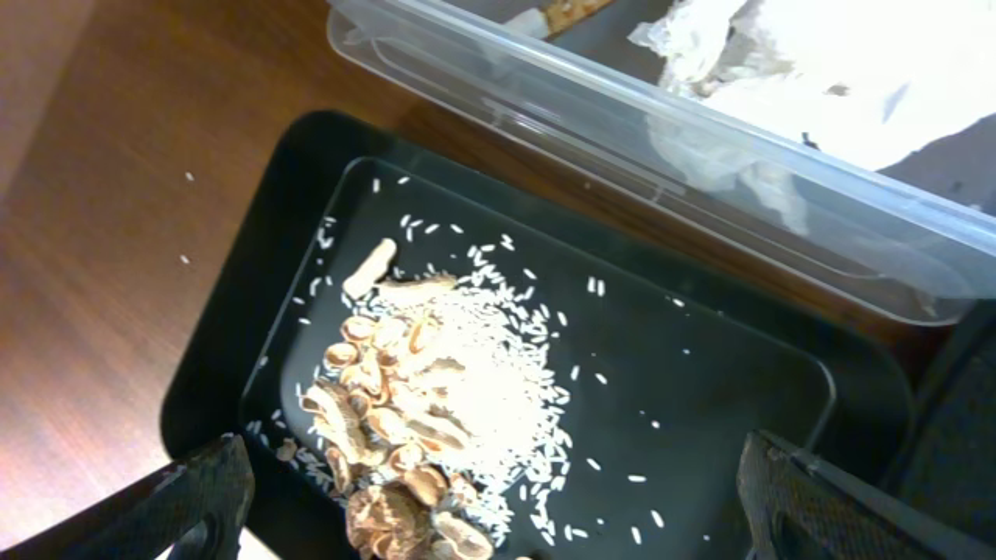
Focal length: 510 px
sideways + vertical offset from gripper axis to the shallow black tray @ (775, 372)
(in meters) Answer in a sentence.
In the gripper's frame, pointing the fingers straight at the shallow black tray @ (775, 372) calls for a shift of 0.108 meters to the right and 0.046 meters down.
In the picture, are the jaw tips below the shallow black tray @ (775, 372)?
Yes.
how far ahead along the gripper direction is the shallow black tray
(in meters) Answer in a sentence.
The shallow black tray lies ahead of the gripper tips, along the gripper axis, by 0.090 meters.
